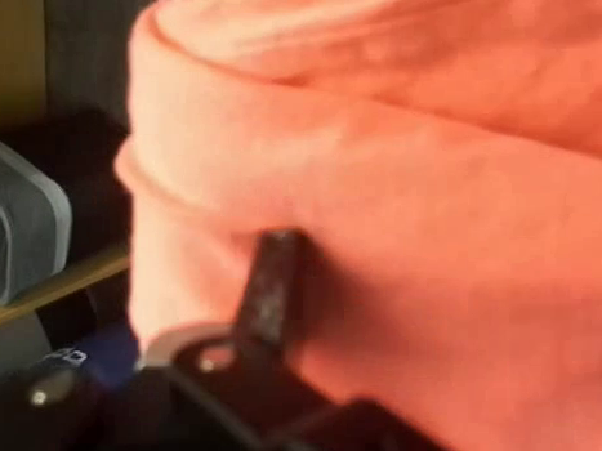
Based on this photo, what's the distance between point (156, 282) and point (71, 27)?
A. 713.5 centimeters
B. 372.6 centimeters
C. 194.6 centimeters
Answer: C
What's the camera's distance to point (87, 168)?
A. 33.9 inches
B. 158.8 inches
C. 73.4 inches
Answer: C
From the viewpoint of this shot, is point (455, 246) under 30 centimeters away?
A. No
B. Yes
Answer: B
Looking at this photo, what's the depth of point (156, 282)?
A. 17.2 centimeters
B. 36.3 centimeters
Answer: A
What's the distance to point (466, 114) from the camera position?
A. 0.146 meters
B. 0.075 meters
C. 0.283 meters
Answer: A
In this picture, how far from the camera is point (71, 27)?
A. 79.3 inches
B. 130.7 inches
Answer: A
